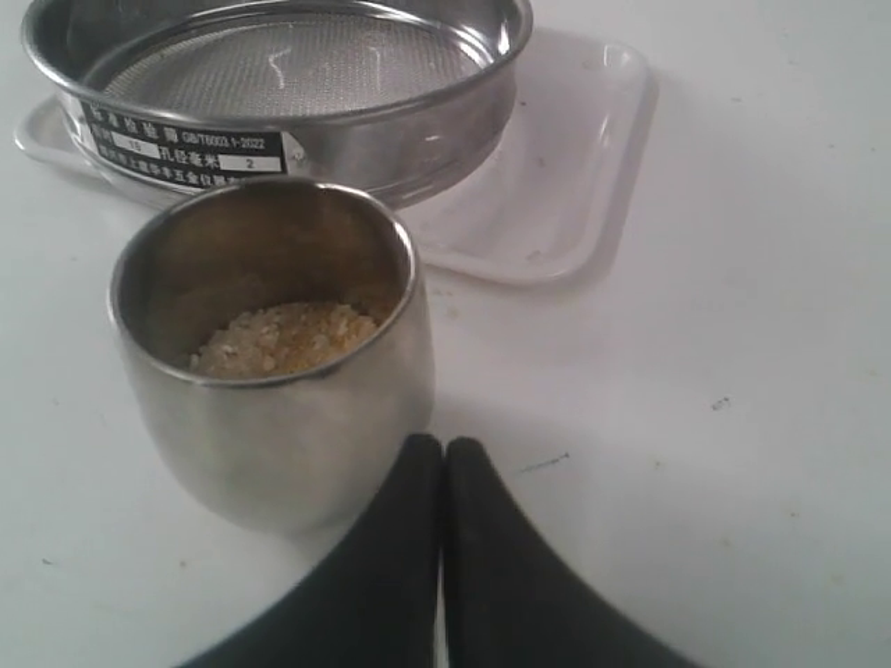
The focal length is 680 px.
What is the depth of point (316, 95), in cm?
34.7
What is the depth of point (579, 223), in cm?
29.2
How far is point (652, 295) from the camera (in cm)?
26.4
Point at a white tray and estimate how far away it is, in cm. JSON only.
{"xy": [521, 223], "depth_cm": 29.2}
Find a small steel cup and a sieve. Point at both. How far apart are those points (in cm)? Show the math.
Small steel cup: at (283, 452), depth ≈ 15.5 cm
Sieve: at (181, 93), depth ≈ 34.3 cm
Difference in the image plane ≈ 16.7 cm
Depth difference = 34.3 - 15.5 = 18.8 cm
Total distance = sqrt(difference in the image plane^2 + depth difference^2) = sqrt(16.7^2 + 18.8^2) = 25.1 cm
